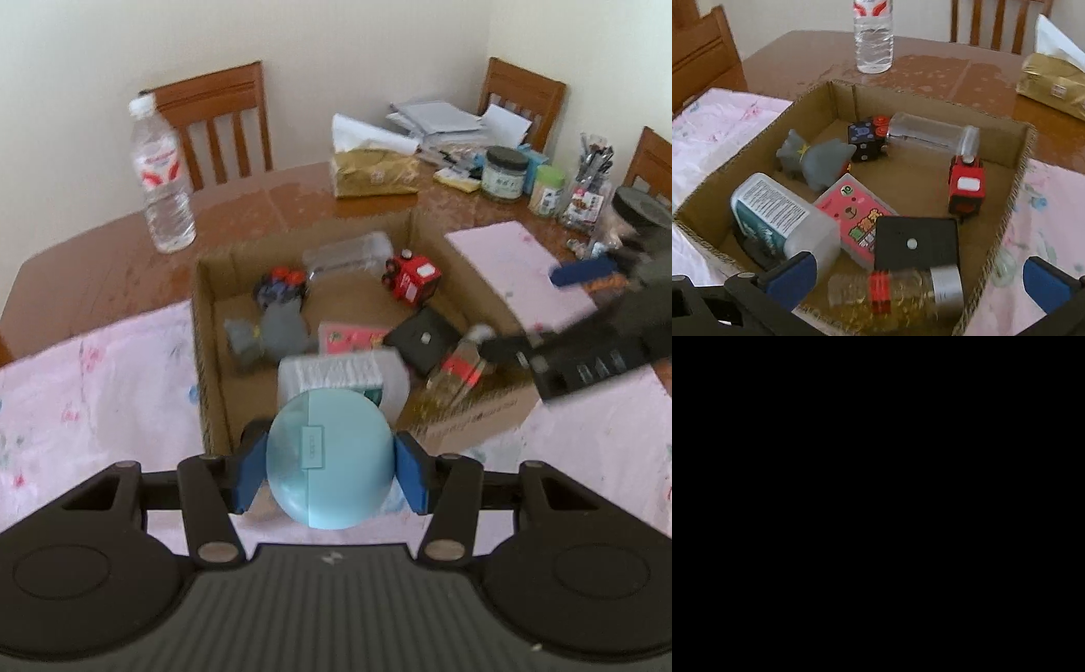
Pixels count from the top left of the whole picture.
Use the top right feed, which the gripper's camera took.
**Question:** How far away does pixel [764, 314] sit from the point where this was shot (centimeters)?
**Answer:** Its depth is about 6.9 centimeters.

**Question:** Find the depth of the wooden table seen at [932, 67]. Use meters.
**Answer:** 0.535 meters or so.

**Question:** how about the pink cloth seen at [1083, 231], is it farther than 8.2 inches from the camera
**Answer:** Yep.

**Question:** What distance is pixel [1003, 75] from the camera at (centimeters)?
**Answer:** The depth is 50.5 centimeters.

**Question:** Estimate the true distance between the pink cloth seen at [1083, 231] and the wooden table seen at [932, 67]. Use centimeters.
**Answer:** 37.4 centimeters

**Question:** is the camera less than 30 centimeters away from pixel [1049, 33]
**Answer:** Nope.

